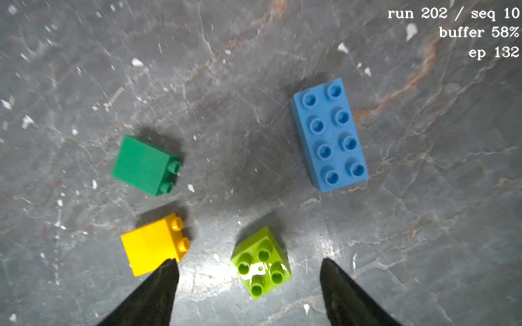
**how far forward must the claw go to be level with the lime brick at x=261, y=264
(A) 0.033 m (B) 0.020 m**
B

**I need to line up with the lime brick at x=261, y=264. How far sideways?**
0.006 m to the right

